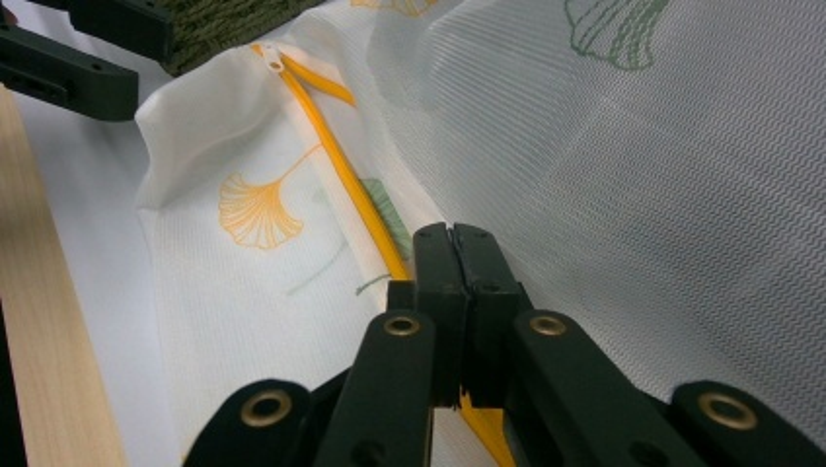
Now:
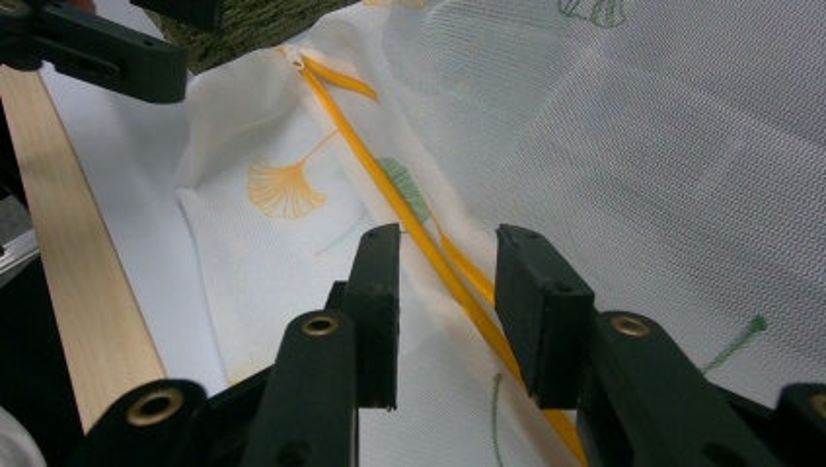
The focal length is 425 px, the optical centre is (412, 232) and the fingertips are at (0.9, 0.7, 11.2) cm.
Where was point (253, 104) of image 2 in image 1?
[227, 112]
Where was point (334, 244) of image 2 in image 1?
[308, 281]
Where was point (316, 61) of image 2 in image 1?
[298, 61]
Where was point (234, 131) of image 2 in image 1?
[203, 144]
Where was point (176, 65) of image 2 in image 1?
[126, 88]
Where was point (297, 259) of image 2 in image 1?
[267, 299]
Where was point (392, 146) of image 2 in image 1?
[376, 166]
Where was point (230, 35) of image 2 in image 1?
[203, 29]
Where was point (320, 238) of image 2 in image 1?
[294, 274]
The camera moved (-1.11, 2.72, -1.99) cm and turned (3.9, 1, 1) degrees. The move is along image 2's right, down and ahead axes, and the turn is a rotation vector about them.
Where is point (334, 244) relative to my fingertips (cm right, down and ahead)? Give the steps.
In image 1: (308, 281)
Lens distortion: small
Corrected for the turn = (308, 281) rotated by (-3.9, -1, -1) degrees = (300, 313)
Shift in y = 313 − 244 = 69 px
Pixels from centre = 313 − 232 = 81 px
Depth = (focal length × move down − pixels from centre × move ahead) / shift = (425 × 2.72 − 81 × (-1.99)) / 69 = (1156 − (-161.19)) / 69 = 1317.19 / 69 = 19.1 cm
Right of the camera = (x − centre x) × depth / focal length = (334 − 412) × 19.1 / 425 = -3.5 cm
Down from the camera = (y − centre y) × depth / focal length = (244 − 232) × 19.1 / 425 = 0.5 cm
From the fingertips = (right, down, depth) − fingertips = (-3.5, 0.5, 19.1) − (0.9, 0.7, 11.2) = (-4.4, -0.2, 7.9) cm
Between the fingers? no
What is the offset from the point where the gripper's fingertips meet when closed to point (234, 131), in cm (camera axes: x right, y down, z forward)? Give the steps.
In image 1: (203, 144)
Lens distortion: small
Corrected for the turn = (203, 144) rotated by (-3.9, -1, -1) degrees = (195, 177)
Shift in y = 177 − 131 = 46 px
Pixels from centre = 177 − 232 = -55 px
Depth = (focal length × move down − pixels from centre × move ahead) / shift = (425 × 2.72 − (-55) × (-1.99)) / 46 = (1156 − 109.45) / 46 = 1046.55 / 46 = 22.8 cm
Right of the camera = (x − centre x) × depth / focal length = (234 − 412) × 22.8 / 425 = -9.5 cm
Down from the camera = (y − centre y) × depth / focal length = (131 − 232) × 22.8 / 425 = -5.4 cm
From the fingertips = (right, down, depth) − fingertips = (-9.5, -5.4, 22.8) − (0.9, 0.7, 11.2) = (-10.4, -6.1, 11.6) cm
Between the fingers? no
